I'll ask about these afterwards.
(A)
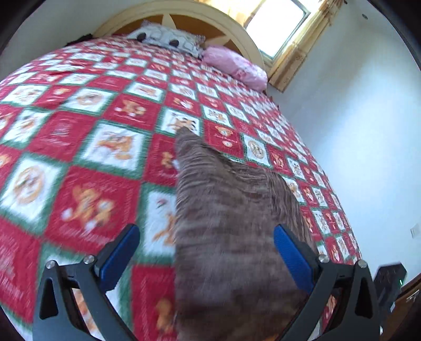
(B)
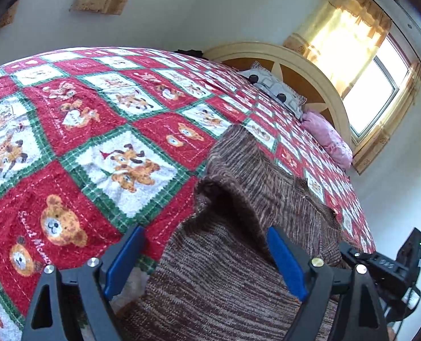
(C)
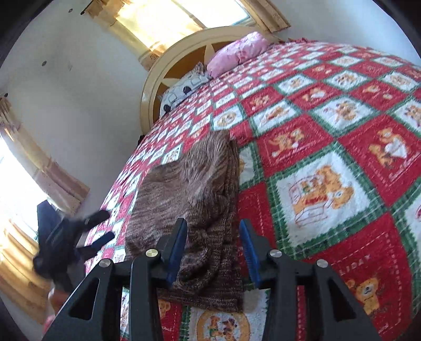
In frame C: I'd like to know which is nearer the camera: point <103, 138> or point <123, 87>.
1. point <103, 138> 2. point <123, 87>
2
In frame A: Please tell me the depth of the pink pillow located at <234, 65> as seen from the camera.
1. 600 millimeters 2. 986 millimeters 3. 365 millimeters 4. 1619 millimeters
2
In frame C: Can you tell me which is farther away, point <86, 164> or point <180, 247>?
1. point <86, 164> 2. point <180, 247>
1
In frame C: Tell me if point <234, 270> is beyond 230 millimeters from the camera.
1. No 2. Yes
1
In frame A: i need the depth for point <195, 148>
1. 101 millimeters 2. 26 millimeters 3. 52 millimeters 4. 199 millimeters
4
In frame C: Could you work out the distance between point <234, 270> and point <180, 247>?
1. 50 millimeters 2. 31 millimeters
1
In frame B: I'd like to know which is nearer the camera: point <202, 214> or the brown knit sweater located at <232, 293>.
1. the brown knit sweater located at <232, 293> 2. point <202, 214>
1
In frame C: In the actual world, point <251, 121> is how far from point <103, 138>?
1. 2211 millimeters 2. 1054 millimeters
1
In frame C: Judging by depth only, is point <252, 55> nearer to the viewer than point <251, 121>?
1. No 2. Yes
1
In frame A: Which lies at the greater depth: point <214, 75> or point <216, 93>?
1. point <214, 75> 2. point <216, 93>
1
